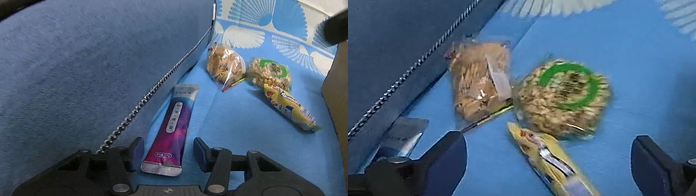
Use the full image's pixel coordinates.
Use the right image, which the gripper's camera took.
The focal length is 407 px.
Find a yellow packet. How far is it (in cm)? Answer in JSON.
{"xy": [559, 174], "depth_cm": 30.7}
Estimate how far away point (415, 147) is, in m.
0.367
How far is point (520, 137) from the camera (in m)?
0.339
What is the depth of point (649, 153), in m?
0.114
